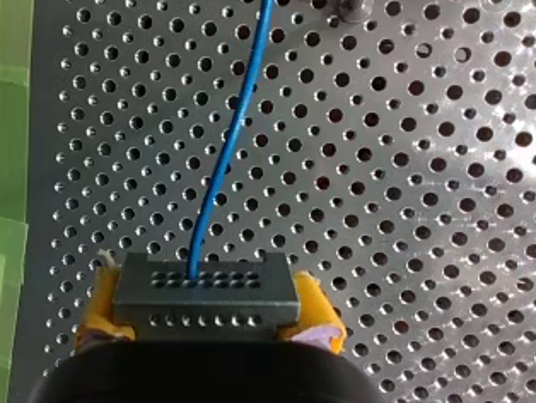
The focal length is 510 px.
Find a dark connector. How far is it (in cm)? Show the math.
Location: (207, 289)
Edges: (115, 297), (297, 297)
Size in the image = 297 - 115 = 182 px
Physical size ≈ 4.0 cm
Distance = focal length * physical size / size in the image = 510 * 4.0 / 182 = 11.2 cm
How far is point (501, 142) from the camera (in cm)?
28.3
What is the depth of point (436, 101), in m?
0.286
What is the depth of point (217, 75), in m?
0.309
